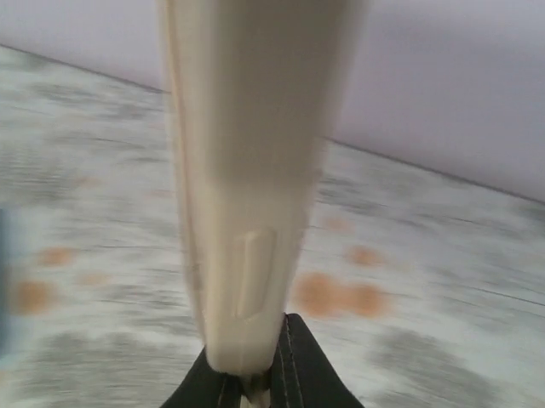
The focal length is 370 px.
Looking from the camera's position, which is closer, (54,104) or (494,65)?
(494,65)

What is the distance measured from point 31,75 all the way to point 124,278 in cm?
32.2

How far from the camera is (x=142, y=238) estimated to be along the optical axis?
0.331m

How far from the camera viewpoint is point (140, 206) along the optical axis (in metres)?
0.348

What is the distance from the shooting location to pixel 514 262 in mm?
319

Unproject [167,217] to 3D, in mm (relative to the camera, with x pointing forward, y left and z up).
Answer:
(342, 100, -13)

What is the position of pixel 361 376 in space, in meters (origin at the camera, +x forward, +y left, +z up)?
(0.273, -0.066, -0.128)

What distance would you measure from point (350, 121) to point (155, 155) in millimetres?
203

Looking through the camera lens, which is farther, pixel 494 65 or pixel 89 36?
pixel 89 36

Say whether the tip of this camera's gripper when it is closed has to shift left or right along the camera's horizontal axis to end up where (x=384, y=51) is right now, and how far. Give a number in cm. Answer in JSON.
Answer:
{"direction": "right", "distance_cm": 8.9}

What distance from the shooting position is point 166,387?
267 millimetres

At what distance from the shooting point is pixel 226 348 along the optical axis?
7.2 cm

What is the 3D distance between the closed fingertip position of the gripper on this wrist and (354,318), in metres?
0.218

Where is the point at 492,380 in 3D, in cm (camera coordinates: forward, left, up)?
(27.2, -16.0, -12.9)

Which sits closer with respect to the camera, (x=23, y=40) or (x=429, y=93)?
(x=429, y=93)

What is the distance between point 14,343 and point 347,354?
0.266 meters

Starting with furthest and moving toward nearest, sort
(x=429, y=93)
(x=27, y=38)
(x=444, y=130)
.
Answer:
(x=27, y=38), (x=444, y=130), (x=429, y=93)

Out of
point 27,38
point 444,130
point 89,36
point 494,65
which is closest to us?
point 494,65

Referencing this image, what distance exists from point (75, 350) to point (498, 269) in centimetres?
35.5

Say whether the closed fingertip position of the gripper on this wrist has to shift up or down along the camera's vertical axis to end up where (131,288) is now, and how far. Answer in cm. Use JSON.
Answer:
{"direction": "down", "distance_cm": 3.8}

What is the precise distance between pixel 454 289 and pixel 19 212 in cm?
40.6

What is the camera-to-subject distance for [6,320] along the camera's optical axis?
291 mm

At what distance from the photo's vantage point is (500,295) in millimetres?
304

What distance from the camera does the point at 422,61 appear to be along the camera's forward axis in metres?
0.284

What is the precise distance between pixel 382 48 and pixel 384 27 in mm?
18

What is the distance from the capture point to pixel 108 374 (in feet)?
0.890

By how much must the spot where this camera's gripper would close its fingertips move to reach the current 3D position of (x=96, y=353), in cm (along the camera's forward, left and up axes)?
(18.4, 13.6, -8.3)
